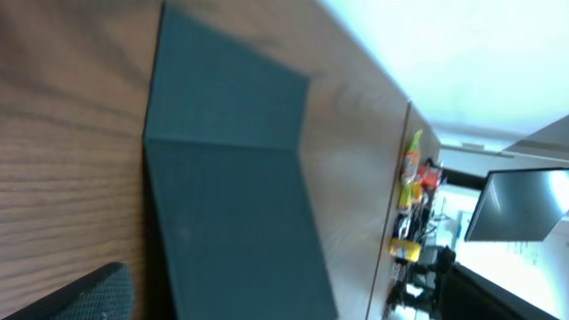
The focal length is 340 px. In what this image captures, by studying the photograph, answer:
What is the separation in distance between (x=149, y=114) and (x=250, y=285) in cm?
13.6

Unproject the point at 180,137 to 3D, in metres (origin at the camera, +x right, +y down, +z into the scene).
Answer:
(-0.067, -0.014, 0.216)

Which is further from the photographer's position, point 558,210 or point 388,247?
point 558,210

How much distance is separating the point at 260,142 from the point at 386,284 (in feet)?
3.599

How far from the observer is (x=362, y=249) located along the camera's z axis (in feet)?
2.477

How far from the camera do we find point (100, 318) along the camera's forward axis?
0.264 feet

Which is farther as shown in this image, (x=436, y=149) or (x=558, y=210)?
(x=436, y=149)

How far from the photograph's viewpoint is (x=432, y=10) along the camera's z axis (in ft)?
1.211

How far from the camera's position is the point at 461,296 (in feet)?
0.274

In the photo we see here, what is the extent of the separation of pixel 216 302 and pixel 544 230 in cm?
199.4

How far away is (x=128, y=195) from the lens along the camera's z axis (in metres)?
0.192

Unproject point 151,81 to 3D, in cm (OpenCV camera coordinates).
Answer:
(-7.6, -4.5, 19.1)

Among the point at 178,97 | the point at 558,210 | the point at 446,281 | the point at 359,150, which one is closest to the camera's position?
the point at 446,281

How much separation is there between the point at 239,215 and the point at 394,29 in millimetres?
328

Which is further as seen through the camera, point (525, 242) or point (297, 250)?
point (525, 242)

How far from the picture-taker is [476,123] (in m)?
1.220

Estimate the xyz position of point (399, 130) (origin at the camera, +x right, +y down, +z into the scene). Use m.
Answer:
(0.294, -0.075, 0.862)

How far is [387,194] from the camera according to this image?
89.8cm

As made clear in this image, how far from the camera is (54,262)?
0.527 feet

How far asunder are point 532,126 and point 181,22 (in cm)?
124.4

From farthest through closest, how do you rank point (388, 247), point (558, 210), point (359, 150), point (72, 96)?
1. point (558, 210)
2. point (388, 247)
3. point (359, 150)
4. point (72, 96)

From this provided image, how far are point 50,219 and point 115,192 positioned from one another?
0.034 m

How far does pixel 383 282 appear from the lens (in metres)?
1.124
